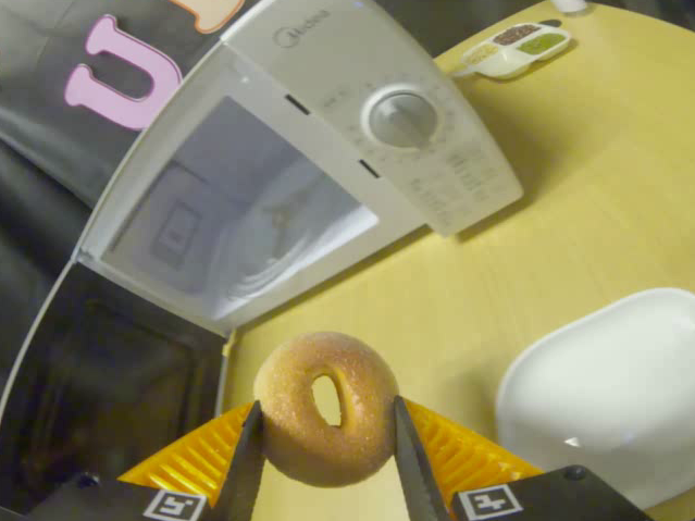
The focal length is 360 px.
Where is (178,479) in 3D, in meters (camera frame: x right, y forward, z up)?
(-0.048, 0.075, -0.073)

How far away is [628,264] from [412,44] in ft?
0.68

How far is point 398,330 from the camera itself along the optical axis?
0.941 ft

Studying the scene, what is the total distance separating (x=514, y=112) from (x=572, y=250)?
0.22 meters

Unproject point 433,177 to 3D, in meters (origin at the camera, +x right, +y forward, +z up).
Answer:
(0.061, 0.235, 0.065)

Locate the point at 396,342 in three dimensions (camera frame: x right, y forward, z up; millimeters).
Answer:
(41, 281, -76)

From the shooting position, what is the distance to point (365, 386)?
0.448 feet

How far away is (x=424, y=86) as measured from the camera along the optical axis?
181 mm

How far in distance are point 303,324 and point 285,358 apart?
0.24 metres

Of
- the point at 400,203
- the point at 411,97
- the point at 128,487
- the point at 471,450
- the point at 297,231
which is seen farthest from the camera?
the point at 297,231

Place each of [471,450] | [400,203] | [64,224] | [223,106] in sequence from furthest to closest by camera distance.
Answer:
[64,224]
[400,203]
[223,106]
[471,450]

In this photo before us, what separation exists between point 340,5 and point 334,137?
0.12 meters

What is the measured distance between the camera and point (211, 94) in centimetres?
20.7

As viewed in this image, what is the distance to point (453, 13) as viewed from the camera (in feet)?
1.54

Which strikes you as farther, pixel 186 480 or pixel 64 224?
pixel 64 224

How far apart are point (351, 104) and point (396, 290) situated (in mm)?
189

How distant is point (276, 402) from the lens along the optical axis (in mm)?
127

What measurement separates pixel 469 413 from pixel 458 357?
0.159ft

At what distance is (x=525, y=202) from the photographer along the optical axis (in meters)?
0.27

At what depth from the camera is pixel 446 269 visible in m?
0.29

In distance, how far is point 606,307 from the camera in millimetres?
169

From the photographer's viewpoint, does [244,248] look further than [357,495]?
Yes

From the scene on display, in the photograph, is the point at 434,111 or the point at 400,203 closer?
the point at 434,111
